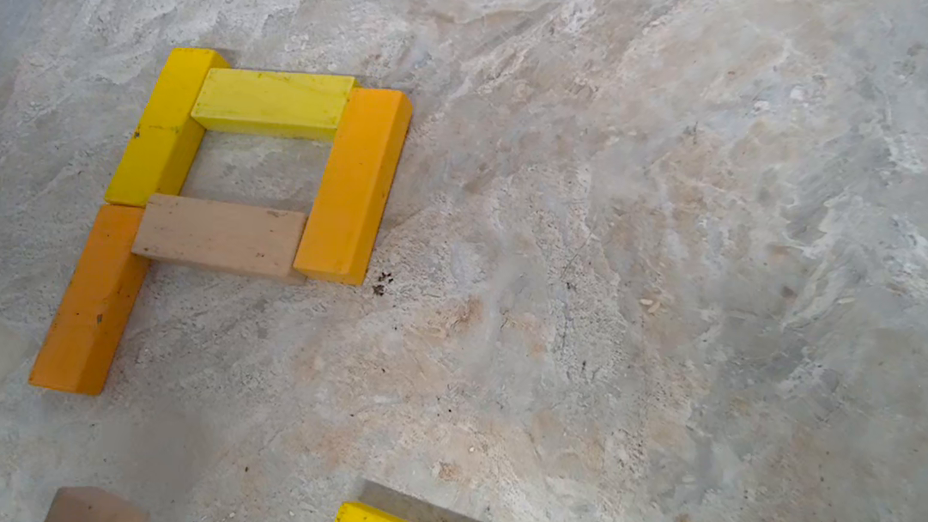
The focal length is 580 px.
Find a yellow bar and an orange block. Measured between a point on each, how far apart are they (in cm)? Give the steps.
Yellow bar: pixel (287, 105), depth ~ 30.5 cm
Orange block: pixel (81, 344), depth ~ 27.7 cm
Offset across the image ~ 14.2 cm
Depth offset = 30.5 - 27.7 = 2.8 cm
Distance = sqrt(offset across the image**2 + depth offset**2) = sqrt(14.2**2 + 2.8**2) = 14.5 cm
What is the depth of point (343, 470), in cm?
24.8
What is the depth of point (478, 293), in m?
0.264
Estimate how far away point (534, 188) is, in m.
0.277
